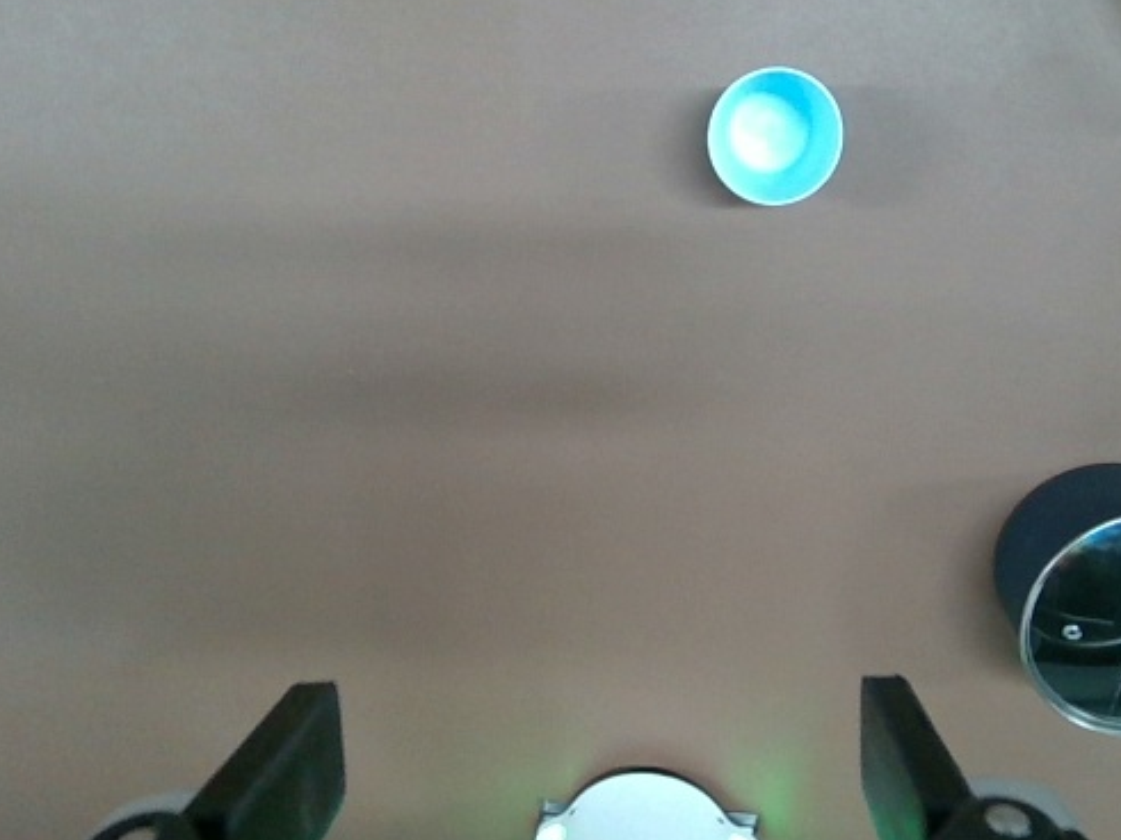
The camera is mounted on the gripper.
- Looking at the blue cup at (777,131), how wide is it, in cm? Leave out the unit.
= 8.0
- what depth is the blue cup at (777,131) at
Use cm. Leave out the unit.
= 55.6
